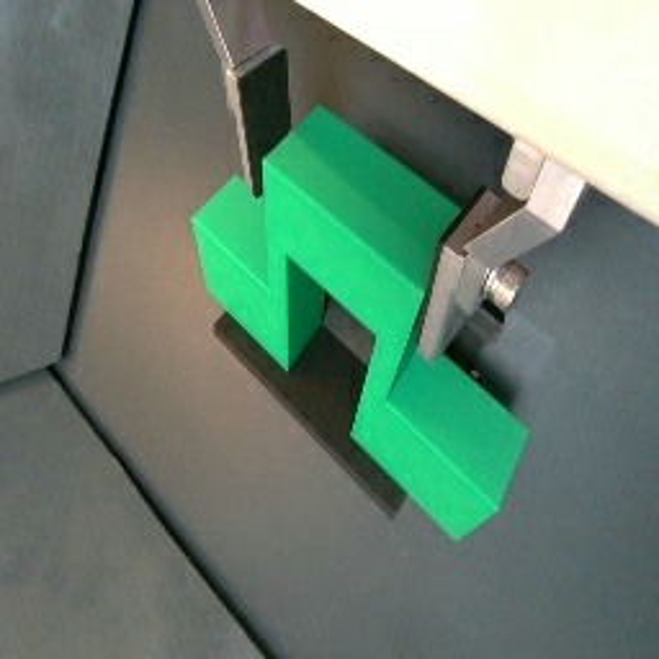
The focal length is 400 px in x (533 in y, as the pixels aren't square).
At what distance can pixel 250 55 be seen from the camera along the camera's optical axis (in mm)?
136

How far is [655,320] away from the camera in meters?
0.164

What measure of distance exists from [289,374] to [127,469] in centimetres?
19.4

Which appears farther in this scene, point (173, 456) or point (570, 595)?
point (173, 456)

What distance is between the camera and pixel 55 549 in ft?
0.961

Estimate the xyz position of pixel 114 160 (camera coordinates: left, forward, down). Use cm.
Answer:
(15.0, 28.7, -9.1)

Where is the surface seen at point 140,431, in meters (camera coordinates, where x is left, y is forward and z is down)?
(0.142, 0.311, 0.060)

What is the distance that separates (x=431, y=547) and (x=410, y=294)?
0.480 ft

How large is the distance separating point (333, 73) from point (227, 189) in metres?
0.073

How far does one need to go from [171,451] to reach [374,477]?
0.576 ft

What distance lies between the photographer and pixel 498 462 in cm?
15.1

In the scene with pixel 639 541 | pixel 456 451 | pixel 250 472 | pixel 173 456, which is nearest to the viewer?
pixel 456 451

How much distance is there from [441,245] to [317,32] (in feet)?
0.498

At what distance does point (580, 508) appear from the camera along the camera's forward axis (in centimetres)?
18.5

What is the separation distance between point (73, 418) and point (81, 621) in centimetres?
11.7

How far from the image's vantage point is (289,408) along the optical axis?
204 millimetres

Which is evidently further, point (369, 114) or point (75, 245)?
point (75, 245)

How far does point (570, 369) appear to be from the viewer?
0.180 meters

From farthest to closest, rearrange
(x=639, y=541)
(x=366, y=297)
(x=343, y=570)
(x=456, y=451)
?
(x=343, y=570) → (x=639, y=541) → (x=456, y=451) → (x=366, y=297)

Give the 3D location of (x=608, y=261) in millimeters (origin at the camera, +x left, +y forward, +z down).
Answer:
(-121, 169, -22)

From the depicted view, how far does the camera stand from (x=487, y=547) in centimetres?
20.6

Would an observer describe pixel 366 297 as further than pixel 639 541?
No

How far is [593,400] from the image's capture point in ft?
0.582
